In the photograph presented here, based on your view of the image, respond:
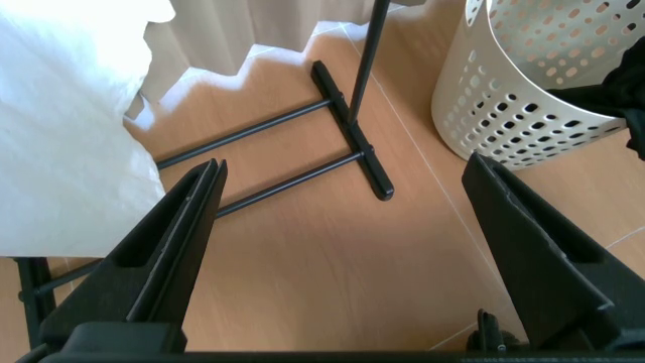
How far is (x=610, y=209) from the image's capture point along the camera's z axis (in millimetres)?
793

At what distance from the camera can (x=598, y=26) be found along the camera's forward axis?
717 millimetres

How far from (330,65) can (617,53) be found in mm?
656

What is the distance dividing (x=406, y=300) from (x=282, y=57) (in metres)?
0.705

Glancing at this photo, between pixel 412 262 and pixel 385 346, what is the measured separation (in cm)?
18.4

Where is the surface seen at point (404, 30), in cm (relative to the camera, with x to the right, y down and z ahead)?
(25.2, -44.9, 98.4)

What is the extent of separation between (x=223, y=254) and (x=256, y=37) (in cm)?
56.0

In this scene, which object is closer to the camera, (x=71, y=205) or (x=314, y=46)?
(x=71, y=205)

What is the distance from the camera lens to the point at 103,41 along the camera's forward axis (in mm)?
399

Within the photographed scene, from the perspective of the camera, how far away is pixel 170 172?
783mm

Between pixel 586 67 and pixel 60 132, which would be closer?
pixel 60 132

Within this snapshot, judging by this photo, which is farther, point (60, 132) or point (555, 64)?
point (555, 64)

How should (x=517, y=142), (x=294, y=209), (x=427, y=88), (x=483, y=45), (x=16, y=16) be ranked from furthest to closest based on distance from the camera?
(x=427, y=88), (x=294, y=209), (x=517, y=142), (x=483, y=45), (x=16, y=16)

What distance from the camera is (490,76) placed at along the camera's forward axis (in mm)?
568

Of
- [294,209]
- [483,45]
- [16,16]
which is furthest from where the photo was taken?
[294,209]

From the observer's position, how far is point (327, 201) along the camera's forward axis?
777 mm

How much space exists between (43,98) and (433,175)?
0.740 meters

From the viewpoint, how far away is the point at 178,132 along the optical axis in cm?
82.9

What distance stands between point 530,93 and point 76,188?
62.3 cm

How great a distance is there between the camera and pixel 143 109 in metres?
0.849

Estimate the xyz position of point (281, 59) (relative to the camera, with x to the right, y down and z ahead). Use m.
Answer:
(-0.109, -0.338, 0.923)

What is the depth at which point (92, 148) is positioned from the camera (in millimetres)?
350

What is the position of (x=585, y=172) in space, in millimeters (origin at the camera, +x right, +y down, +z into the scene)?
(673, -19, 828)
